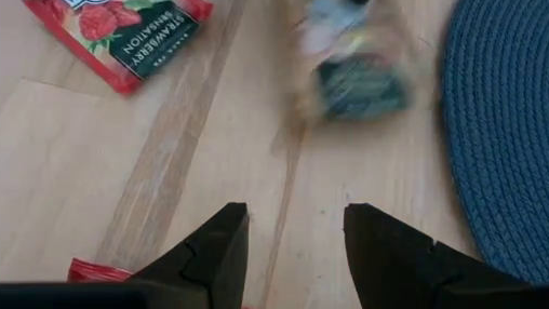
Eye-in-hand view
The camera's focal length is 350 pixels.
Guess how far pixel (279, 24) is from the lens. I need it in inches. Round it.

7

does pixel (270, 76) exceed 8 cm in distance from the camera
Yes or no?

yes

